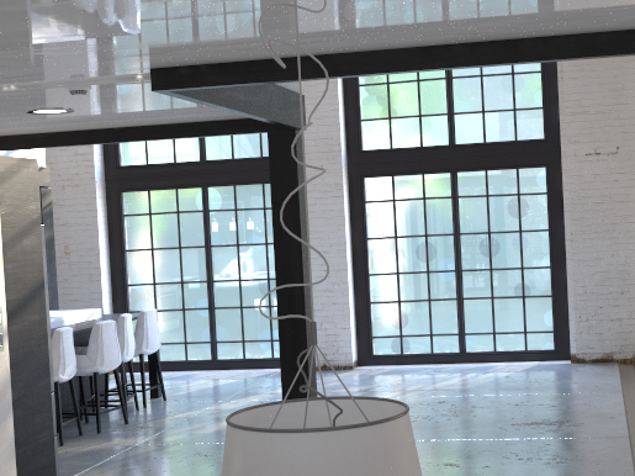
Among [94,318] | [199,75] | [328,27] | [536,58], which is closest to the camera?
[328,27]

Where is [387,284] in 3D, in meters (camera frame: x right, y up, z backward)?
(0.82, -0.54, -12.73)

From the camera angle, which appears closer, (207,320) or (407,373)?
(407,373)

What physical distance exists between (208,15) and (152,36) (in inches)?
14.3

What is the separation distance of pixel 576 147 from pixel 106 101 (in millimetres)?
7766

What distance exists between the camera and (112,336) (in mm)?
9614

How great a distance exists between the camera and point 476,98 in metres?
12.4

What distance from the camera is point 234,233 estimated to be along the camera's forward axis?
13190 millimetres

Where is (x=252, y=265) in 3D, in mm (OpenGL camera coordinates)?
(-774, -333, -13145)

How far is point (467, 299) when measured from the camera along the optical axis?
492 inches

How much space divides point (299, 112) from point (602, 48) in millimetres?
2493

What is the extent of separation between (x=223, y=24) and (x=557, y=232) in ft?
30.8

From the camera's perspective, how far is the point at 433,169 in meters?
12.5

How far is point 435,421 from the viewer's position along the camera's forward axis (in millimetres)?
8984

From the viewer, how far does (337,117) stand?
12.5 m

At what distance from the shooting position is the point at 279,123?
565 centimetres

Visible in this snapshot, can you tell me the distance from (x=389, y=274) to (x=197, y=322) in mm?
2430

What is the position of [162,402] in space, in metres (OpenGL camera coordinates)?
(-1.53, -1.63, -10.91)

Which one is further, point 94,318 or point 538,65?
point 538,65

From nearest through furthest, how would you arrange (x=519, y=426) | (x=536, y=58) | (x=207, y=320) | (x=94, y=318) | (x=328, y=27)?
(x=328, y=27) < (x=536, y=58) < (x=519, y=426) < (x=94, y=318) < (x=207, y=320)

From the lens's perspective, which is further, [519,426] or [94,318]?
[94,318]

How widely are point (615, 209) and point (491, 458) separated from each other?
5092 millimetres

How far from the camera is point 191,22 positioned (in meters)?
3.26
